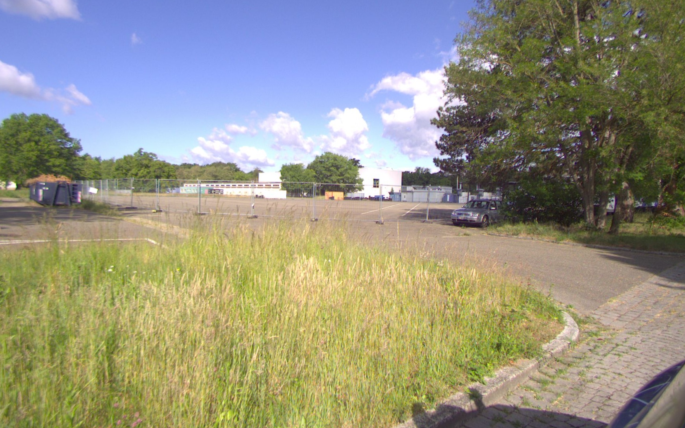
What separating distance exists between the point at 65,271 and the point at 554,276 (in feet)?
26.5

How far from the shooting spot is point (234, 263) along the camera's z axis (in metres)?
5.60

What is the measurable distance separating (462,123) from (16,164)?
6653 cm

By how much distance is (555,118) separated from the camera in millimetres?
16748

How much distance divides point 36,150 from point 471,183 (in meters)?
68.4

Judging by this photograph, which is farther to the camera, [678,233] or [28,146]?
[28,146]

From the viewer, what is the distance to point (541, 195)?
674 inches

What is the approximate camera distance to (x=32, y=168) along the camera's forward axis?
59089mm

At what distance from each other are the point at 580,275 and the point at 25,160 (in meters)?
74.1

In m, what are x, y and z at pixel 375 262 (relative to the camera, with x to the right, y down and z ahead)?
(0.54, 0.76, 6.45)

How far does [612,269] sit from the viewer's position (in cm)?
893

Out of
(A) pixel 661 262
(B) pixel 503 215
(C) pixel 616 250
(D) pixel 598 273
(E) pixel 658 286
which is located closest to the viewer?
(E) pixel 658 286

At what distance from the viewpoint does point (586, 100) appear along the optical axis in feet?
46.5

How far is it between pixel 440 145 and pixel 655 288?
2076 centimetres

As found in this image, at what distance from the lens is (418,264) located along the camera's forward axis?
22.4 feet

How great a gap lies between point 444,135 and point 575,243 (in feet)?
40.3

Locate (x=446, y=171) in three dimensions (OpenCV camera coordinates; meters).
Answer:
(6.71, -2.70, 25.55)

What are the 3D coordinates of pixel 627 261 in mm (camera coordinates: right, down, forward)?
(7240, 1151, 10238)

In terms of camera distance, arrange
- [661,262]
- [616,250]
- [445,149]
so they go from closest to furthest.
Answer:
1. [661,262]
2. [616,250]
3. [445,149]

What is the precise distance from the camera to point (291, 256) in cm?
559

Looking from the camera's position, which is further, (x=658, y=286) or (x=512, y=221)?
(x=512, y=221)

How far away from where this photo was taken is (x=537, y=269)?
28.1ft

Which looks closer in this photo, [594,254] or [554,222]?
[594,254]
